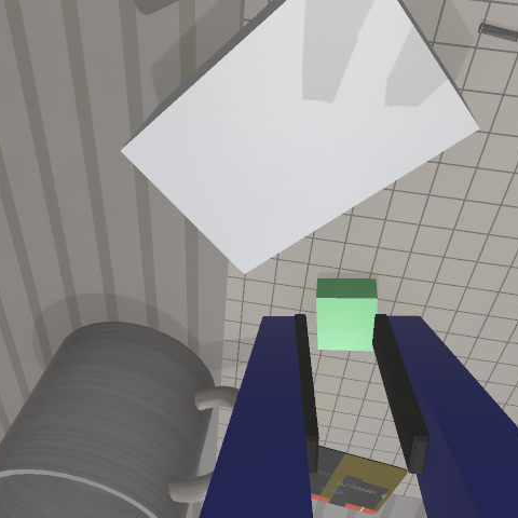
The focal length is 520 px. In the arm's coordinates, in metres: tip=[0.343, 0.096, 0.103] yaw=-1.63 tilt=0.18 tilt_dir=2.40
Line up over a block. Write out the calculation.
Block: pixel (299, 122)
Going straight down, the gripper lands at: (341, 171)
Error right in the picture ≈ -0.013 m
Error up in the picture ≈ 0.014 m
Picture right, in the arm's axes = (cos(yaw), sin(yaw)) = (cos(-1.63), sin(-1.63)) = (-0.059, -0.998)
Picture up, in the arm's axes = (-sin(yaw), cos(yaw)) = (0.998, -0.059)
Move = error right * picture right + error up * picture up = -0.013 * (-0.059, -0.998) + 0.014 * (0.998, -0.059) = (0.015, 0.012) m
Target = tip + move = (0.343, 0.096) + (0.015, 0.012) = (0.358, 0.108) m
Distance to move = sqrt(0.015^2 + 0.012^2) = 0.019 m
Lined up before moving (within 0.02 m)? 0.019 < 0.02, so yes
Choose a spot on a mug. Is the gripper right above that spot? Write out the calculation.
Mug: pixel (107, 432)
Going straight down, the gripper lands at: (341, 171)
Error right in the picture ≈ -0.086 m
Error up in the picture ≈ -0.111 m
Picture right, in the arm's axes = (cos(yaw), sin(yaw)) = (cos(-1.63), sin(-1.63)) = (-0.059, -0.998)
Picture up, in the arm's axes = (-sin(yaw), cos(yaw)) = (0.998, -0.059)
Move = error right * picture right + error up * picture up = -0.086 * (-0.059, -0.998) + (-0.111) * (0.998, -0.059) = (-0.106, 0.092) m
Target = tip + move = (0.343, 0.096) + (-0.106, 0.092) = (0.237, 0.188) m
Distance to move = sqrt((-0.106)^2 + 0.092^2) = 0.140 m
Lined up (within 0.02 m)? 0.140 >= 0.02, so no
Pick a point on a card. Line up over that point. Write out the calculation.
Card: pixel (353, 480)
Going straight down, the gripper lands at: (341, 171)
Error right in the picture ≈ 0.024 m
Error up in the picture ≈ -0.224 m
Picture right, in the arm's axes = (cos(yaw), sin(yaw)) = (cos(-1.63), sin(-1.63)) = (-0.059, -0.998)
Picture up, in the arm's axes = (-sin(yaw), cos(yaw)) = (0.998, -0.059)
Move = error right * picture right + error up * picture up = 0.024 * (-0.059, -0.998) + (-0.224) * (0.998, -0.059) = (-0.225, -0.011) m
Target = tip + move = (0.343, 0.096) + (-0.225, -0.011) = (0.118, 0.085) m
Distance to move = sqrt((-0.225)^2 + (-0.011)^2) = 0.225 m
Lined up before moving (within 0.02 m)? 0.225 >= 0.02, so no
